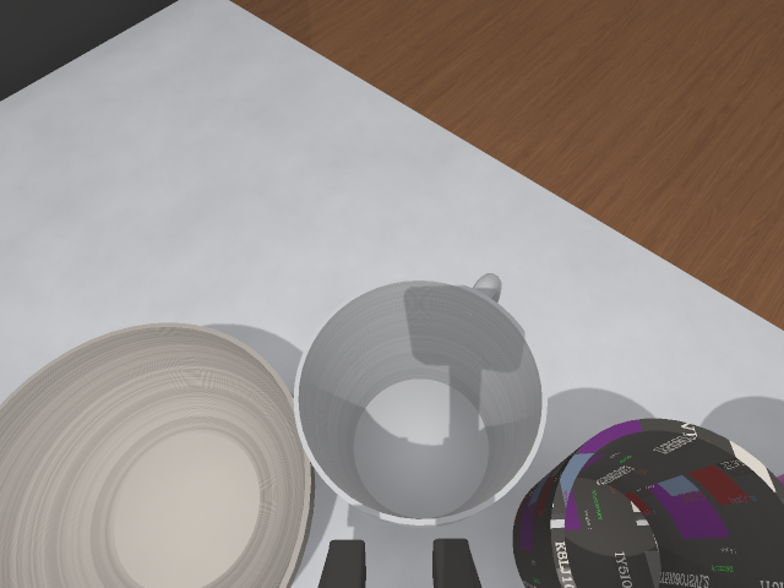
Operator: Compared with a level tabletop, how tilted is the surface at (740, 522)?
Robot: approximately 88°
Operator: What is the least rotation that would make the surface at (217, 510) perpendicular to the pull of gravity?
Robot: approximately 0°
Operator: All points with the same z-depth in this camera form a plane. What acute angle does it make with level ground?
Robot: approximately 28°
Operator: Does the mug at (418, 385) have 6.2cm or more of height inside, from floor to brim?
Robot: yes
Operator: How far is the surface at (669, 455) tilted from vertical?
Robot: approximately 2°
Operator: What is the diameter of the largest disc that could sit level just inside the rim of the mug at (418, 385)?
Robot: approximately 9.1cm
